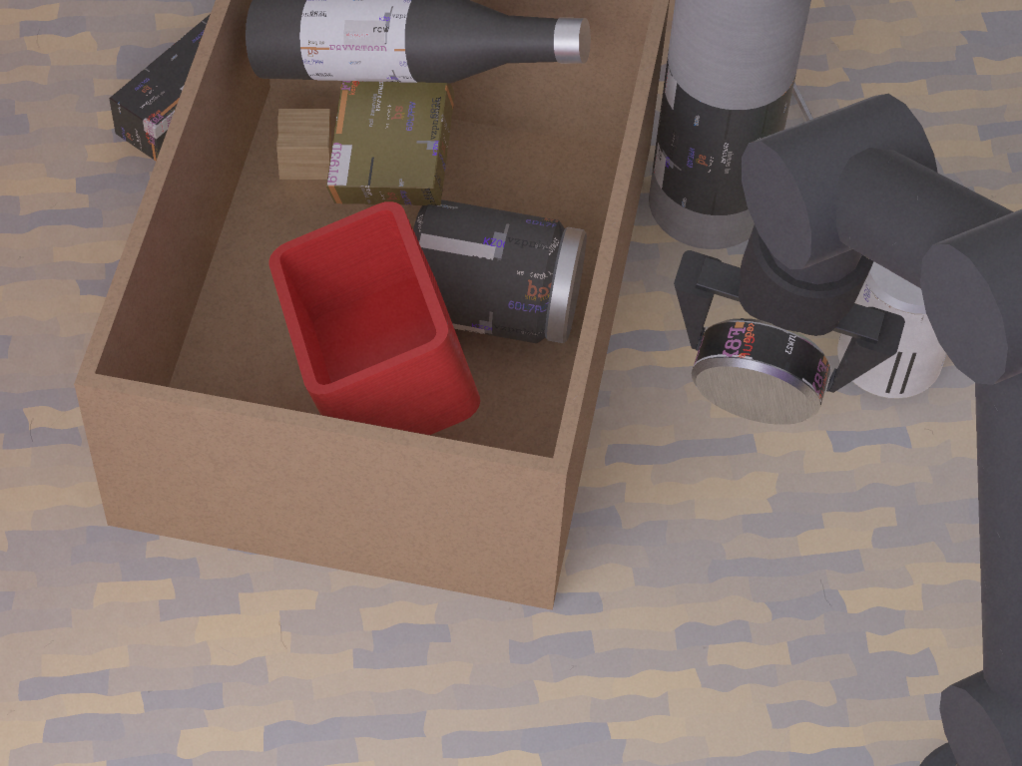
Input: Depth estimate for the jar near (x=503, y=269), please. A rough figure will do.
Output: around 1.5 m
Input: What's the depth of the can near (x=761, y=371) in this frame? A rough figure will do.
Output: around 1.4 m
Input: quick q: the box near (x=390, y=143) farther from cam than the spot at (x=978, y=238)? True or false?
Output: true
Input: Is the spot at (x=813, y=192) more distant from the camera than 2 m? True or false?
Output: false
